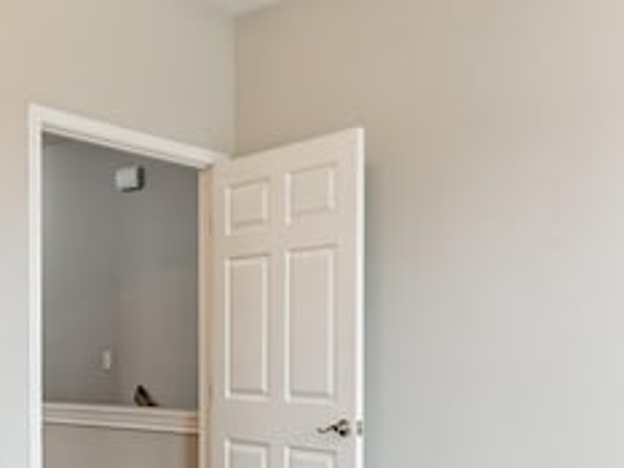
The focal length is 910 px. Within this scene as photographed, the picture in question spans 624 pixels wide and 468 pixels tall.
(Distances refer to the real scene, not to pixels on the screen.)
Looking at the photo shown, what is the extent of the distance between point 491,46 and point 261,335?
55.5 inches

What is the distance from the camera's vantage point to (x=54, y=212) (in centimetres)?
561

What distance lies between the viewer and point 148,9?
3814 mm

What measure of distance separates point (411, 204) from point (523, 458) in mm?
1062

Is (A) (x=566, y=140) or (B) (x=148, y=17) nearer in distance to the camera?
(A) (x=566, y=140)

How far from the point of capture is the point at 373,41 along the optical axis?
3.75 meters

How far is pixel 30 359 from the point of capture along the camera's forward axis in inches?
125

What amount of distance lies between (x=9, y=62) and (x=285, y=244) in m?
1.19

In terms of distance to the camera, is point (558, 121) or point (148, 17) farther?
point (148, 17)

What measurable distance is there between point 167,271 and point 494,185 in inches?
83.9

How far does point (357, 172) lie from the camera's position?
340 cm

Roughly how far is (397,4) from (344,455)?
1.77 m

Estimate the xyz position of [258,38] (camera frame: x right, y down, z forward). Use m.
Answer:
(-0.23, -0.84, 4.14)

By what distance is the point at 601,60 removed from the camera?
3131 mm

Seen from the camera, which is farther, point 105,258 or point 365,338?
point 105,258

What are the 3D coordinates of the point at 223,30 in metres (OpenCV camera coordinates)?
(-0.39, -0.88, 4.19)

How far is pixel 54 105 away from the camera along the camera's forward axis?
336cm

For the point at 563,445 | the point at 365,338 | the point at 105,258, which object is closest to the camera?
the point at 563,445

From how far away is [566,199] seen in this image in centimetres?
314

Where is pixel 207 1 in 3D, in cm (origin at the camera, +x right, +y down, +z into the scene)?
(-44, -97, 403)

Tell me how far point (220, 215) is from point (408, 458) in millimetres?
1318

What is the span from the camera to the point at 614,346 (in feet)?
9.70

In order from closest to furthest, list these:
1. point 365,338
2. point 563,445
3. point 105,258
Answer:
1. point 563,445
2. point 365,338
3. point 105,258
